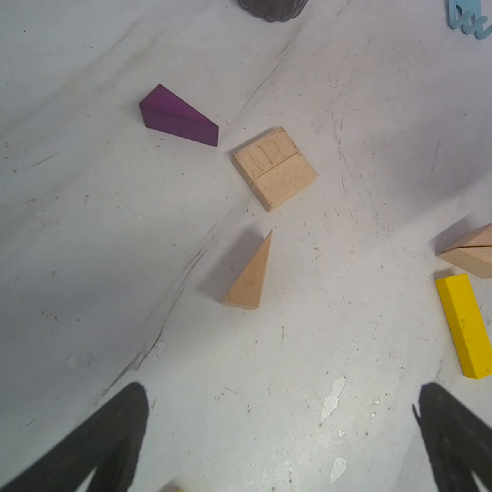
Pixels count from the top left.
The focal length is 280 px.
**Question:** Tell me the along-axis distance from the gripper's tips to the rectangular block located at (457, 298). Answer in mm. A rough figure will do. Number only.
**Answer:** 155

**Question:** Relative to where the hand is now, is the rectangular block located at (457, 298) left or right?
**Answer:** right

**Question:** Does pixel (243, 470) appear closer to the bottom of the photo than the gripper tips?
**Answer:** yes

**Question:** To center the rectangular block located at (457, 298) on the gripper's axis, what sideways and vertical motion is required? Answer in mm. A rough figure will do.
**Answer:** right 167 / down 79

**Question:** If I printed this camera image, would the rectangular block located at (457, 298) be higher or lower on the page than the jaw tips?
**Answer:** higher

